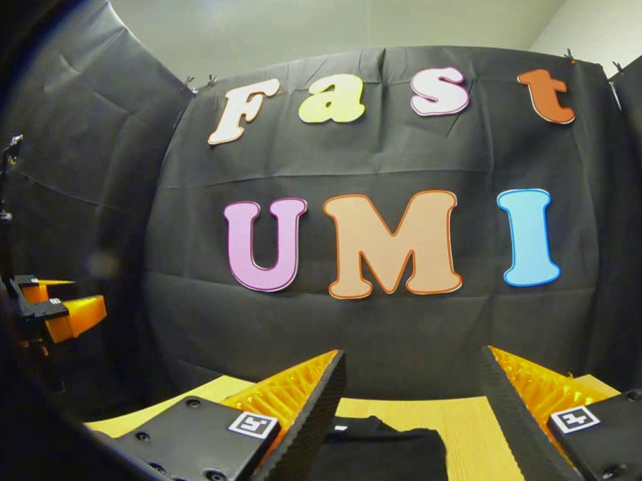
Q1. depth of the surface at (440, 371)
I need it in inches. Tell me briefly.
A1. The surface at (440, 371) appears at a camera distance of 25.1 inches.

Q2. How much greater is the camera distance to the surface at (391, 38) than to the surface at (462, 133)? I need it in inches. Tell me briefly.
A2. Relative to the surface at (462, 133), the surface at (391, 38) is further back by 35.6 inches.

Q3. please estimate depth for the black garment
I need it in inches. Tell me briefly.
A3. The black garment is at a depth of 15.0 inches.

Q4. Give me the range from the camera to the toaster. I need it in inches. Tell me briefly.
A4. The camera can't see the toaster from here.

